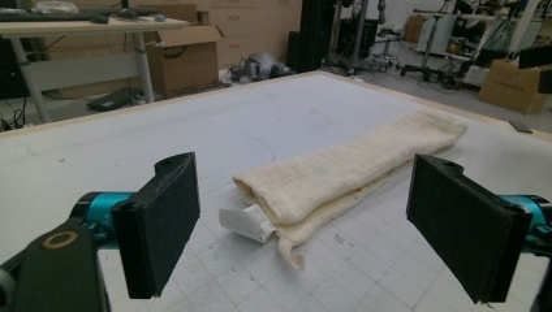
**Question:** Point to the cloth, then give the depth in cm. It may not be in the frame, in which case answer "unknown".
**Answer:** <345, 172>, 25.8 cm

